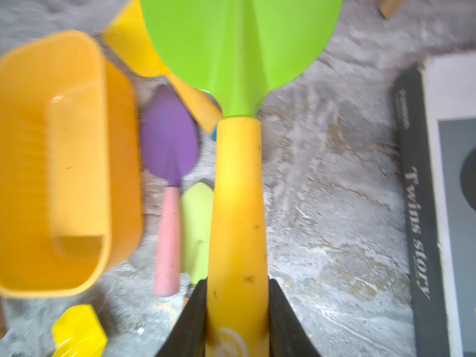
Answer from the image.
Q: Set the gripper width for the pink handle located at (167, 268): how wide is it? Answer in centimeters.
A: 2 cm
